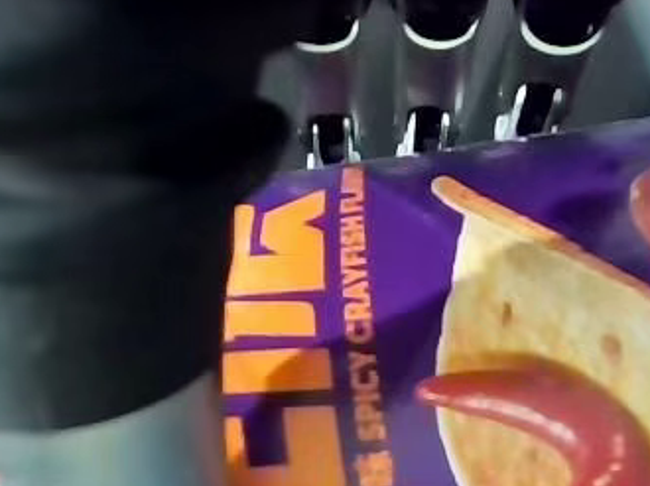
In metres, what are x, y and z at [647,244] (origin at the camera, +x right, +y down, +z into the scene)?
(0.047, 0.000, 0.087)

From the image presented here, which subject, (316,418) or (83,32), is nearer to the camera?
(83,32)

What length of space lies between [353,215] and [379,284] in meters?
0.012

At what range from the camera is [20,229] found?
47 mm

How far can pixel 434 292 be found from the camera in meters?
0.089

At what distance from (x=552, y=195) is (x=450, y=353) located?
30 millimetres

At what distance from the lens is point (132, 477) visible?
64 mm

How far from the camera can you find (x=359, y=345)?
8.7 cm

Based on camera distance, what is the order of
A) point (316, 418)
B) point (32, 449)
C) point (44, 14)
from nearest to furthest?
point (44, 14) < point (32, 449) < point (316, 418)

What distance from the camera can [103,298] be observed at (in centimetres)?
5.3

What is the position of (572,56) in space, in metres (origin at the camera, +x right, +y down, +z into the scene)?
(0.049, -0.037, 0.120)

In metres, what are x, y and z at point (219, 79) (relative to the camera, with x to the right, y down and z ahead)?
(-0.009, -0.014, 0.051)

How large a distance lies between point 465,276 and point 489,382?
16 mm

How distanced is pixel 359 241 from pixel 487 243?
0.064 feet

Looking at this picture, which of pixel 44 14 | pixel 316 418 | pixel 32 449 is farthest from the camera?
pixel 316 418

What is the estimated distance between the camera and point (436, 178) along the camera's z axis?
9.7 cm

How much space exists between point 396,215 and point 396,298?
1.4 cm

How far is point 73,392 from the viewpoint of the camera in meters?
0.058

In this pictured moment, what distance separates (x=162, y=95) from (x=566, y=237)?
2.56 inches

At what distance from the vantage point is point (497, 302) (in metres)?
0.088

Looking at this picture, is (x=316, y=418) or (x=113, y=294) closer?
(x=113, y=294)

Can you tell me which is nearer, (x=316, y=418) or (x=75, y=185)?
(x=75, y=185)

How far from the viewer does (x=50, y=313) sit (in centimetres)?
5.3
